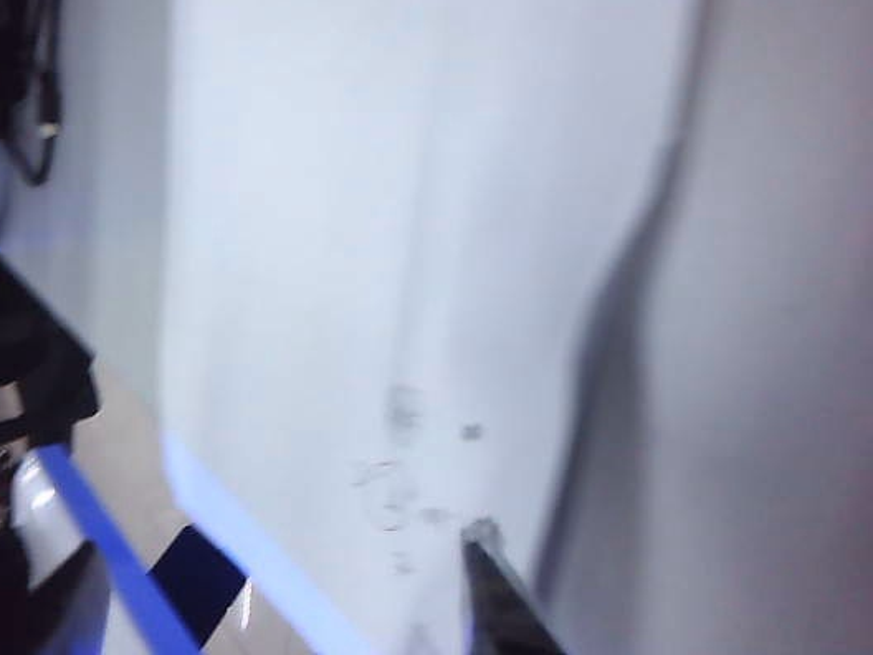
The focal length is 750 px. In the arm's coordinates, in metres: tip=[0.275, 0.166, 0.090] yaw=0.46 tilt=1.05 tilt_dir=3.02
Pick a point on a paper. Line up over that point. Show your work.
Paper: pixel (394, 191)
Going straight down, the gripper lands at: (622, 458)
Offset right in the image ≈ -0.063 m
Offset up in the image ≈ 0.049 m
Image right, in the arm's axes = (cos(yaw), sin(yaw)) = (cos(0.46), sin(0.46)) = (0.896, 0.444)
Image up, in the arm's axes = (-sin(yaw), cos(yaw)) = (-0.444, 0.896)
Move = offset right × image right + offset up × image up = -0.063 × (0.896, 0.444) + 0.049 × (-0.444, 0.896) = (-0.078, 0.016) m
New position = tip + move = (0.275, 0.166) + (-0.078, 0.016) = (0.197, 0.182) m
Length of the move = √((-0.078)² + 0.016²) = 0.080 m
Lined up before moving (within 0.02 m)? 0.080 ≥ 0.02, so no
